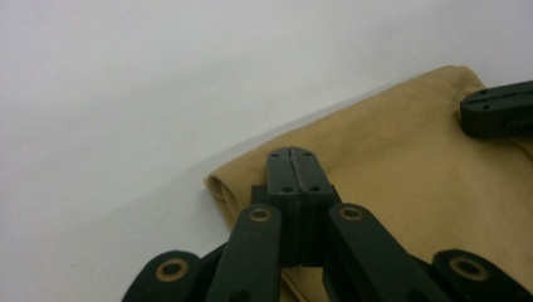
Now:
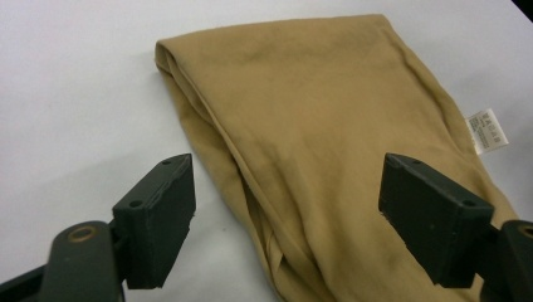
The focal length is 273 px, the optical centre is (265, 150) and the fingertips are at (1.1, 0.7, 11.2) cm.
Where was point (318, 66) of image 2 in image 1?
[400, 159]
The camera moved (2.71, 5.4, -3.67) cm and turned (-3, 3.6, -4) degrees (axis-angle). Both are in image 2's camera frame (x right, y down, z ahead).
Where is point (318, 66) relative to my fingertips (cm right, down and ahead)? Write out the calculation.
In image 1: (400, 159)
Lens distortion: small
Corrected for the turn = (400, 159) rotated by (3, -3.6, 4) degrees = (379, 153)
Disparity in y = 153 - 66 = 87 px
Pixels from centre = 153 - 150 = 3 px
Depth = (focal length * move down - pixels from centre * move ahead) / disparity = (273 * 5.4 - 3 * (-3.67)) / 87 = (1474.2 - (-11.01)) / 87 = 1485.21 / 87 = 17.1 cm
Right of the camera = (x - centre x) * depth / focal length = (318 - 265) * 17.1 / 273 = 3.3 cm
Down from the camera = (y - centre y) * depth / focal length = (66 - 150) * 17.1 / 273 = -5.3 cm
From the fingertips = (right, down, depth) - fingertips = (3.3, -5.3, 17.1) - (1.1, 0.7, 11.2) = (2.2, -6.0, 5.9) cm
Between the fingers? no
